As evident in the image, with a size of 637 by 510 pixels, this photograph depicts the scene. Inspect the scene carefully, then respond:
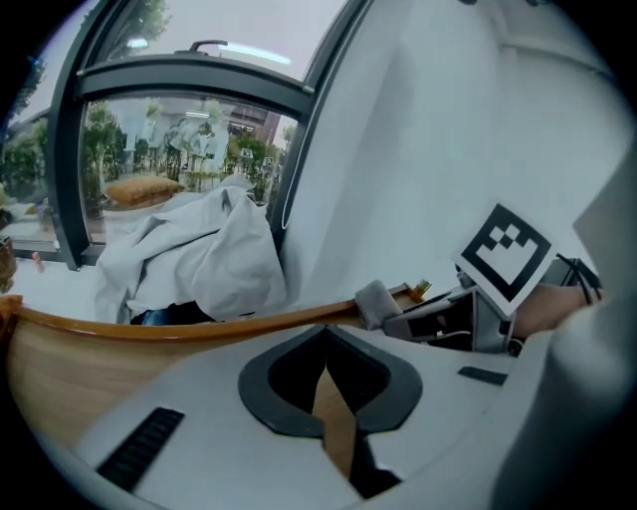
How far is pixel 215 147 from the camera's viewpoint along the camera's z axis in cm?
39.3

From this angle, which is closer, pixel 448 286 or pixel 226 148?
pixel 448 286

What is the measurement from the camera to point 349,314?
0.189 metres

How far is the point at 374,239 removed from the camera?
0.336 m

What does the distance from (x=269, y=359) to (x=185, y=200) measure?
675 millimetres

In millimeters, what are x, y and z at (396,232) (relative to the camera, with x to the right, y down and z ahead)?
(162, -42, 300)

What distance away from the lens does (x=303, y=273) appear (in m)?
0.449

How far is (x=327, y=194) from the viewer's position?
0.383m

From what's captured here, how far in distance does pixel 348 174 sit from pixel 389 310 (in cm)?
31.1

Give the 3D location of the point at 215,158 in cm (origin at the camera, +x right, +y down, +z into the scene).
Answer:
(-37.5, -33.4, 41.9)

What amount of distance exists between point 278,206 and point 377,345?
51.5cm

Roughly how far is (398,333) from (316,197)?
0.377 m

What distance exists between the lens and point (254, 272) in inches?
11.17

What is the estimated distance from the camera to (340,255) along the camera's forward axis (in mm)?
397

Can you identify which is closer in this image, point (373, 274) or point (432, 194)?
point (432, 194)

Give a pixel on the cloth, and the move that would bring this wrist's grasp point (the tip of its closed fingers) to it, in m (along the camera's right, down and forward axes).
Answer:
[376, 301], offset (0.066, 0.012, 0.078)

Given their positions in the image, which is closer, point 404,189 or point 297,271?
point 404,189

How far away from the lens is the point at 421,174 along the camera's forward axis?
0.809ft
